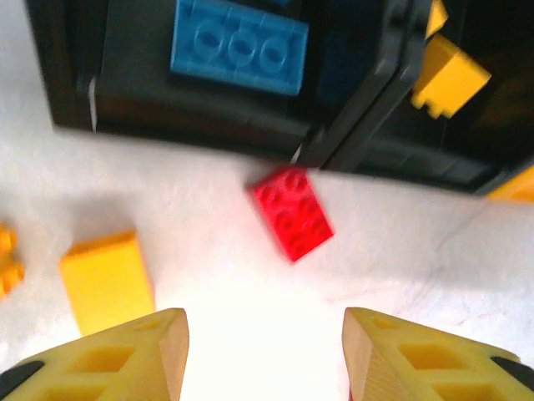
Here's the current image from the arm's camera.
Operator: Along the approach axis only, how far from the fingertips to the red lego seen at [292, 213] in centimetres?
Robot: ~9.0 cm
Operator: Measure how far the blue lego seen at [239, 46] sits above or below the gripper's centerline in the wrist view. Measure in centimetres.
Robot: up by 7.1 cm
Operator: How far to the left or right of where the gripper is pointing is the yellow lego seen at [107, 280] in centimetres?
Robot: left by 6.7 cm
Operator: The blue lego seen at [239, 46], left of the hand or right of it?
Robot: left
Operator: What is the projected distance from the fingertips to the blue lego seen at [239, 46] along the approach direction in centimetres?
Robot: ~10.3 cm
